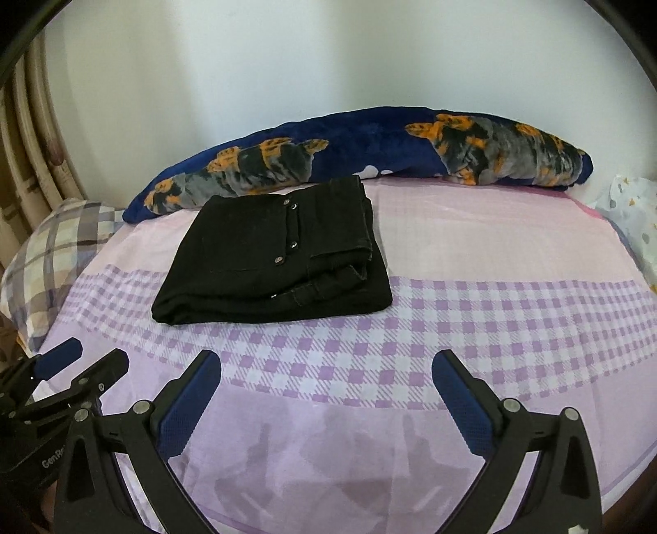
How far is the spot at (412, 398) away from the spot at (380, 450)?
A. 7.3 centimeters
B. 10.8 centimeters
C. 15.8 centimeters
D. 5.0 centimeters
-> D
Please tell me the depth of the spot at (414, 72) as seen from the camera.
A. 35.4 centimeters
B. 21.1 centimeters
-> A
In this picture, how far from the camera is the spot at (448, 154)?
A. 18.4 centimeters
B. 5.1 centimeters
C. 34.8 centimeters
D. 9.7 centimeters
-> C
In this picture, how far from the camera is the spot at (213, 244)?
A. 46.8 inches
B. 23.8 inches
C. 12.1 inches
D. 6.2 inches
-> C
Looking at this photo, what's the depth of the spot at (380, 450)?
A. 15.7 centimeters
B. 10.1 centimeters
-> A
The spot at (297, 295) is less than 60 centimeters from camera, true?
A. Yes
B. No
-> A
